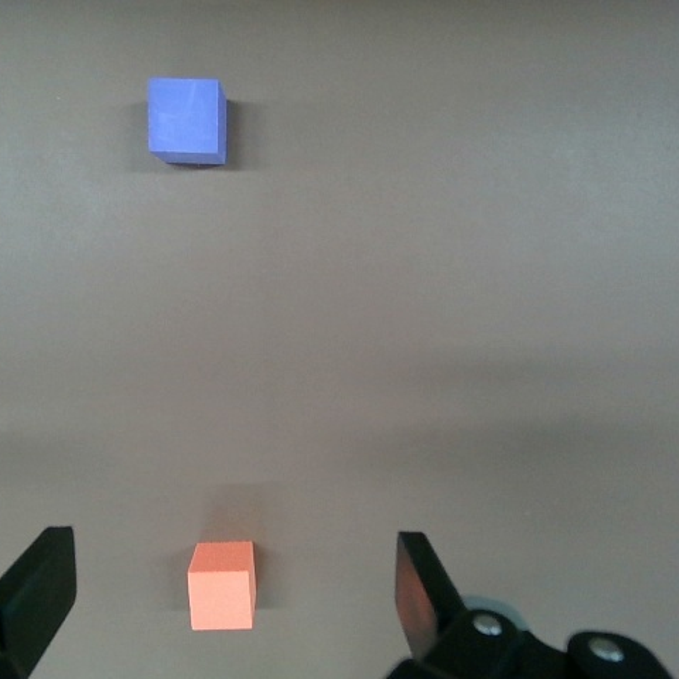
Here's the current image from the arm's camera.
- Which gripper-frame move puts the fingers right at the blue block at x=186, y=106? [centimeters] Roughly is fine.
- Shift 6 cm to the left, 22 cm up and 32 cm forward.
